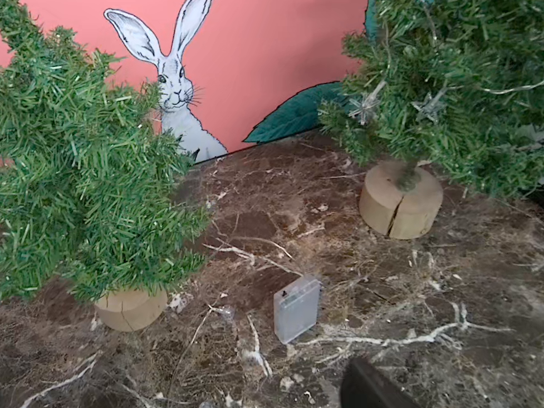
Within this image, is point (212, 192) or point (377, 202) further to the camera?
point (212, 192)

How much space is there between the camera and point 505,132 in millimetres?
440

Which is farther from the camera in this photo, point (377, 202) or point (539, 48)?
point (377, 202)

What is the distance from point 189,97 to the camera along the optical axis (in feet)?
2.067

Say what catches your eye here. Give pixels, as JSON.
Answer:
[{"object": "clear battery box", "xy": [295, 310]}, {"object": "string light", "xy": [429, 105]}]

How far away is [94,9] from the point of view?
1.536 ft

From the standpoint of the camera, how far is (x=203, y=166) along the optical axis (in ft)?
2.247

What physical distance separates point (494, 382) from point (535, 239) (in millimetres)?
211

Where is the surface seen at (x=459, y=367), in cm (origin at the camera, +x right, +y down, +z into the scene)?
(18.5, 15.8, 48.9)

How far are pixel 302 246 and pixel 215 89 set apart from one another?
28.5cm

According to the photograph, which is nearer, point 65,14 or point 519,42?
point 519,42

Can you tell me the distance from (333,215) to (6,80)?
0.485 metres

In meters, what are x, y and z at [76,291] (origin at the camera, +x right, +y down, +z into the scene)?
(-0.177, 0.077, 0.316)

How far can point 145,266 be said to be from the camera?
1.204 feet

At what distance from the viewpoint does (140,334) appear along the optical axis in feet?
1.569

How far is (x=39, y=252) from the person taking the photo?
0.298 metres

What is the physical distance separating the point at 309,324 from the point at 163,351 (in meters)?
0.180

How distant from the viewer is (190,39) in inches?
22.33
